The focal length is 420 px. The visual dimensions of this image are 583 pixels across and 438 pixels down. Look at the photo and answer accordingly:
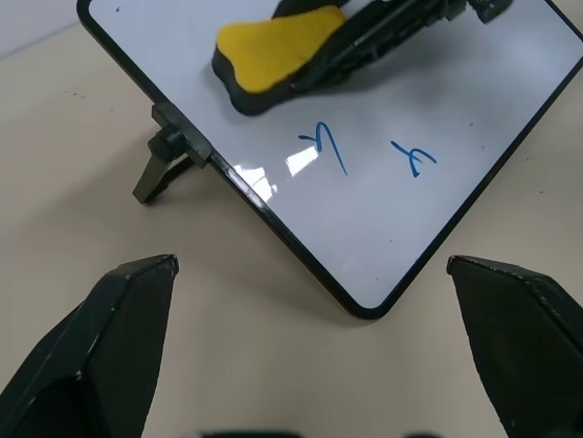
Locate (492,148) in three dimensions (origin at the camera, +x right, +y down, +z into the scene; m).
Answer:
(0.116, -0.041, 0.242)

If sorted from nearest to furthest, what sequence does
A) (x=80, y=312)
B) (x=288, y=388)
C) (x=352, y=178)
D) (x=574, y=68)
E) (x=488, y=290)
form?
(x=80, y=312) < (x=488, y=290) < (x=288, y=388) < (x=352, y=178) < (x=574, y=68)

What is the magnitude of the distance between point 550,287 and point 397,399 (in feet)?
0.363

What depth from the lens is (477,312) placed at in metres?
0.092

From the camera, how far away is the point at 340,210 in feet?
0.651

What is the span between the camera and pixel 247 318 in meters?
0.203

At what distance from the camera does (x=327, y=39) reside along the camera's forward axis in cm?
18.9

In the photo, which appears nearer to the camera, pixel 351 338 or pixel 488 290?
pixel 488 290

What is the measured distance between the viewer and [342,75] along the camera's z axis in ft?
0.660

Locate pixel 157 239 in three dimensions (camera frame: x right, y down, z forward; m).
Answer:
(-0.081, 0.012, 0.247)

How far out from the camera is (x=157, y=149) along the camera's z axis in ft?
0.588

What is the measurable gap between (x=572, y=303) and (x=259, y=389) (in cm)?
13.8

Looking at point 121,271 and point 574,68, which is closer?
point 121,271

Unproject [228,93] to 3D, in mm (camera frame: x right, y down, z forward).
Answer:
(-30, -60, 198)

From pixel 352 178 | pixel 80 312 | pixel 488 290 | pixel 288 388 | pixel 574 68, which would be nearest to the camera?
pixel 80 312

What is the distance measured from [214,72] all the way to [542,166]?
0.191m

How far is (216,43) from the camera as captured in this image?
0.185 m

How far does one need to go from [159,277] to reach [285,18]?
157mm

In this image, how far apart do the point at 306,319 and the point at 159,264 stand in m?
0.118

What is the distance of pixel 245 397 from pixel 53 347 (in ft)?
0.427

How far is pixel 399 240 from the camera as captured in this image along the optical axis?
0.667 ft

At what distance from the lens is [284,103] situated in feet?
0.679

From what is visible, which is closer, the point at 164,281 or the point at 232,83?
the point at 164,281
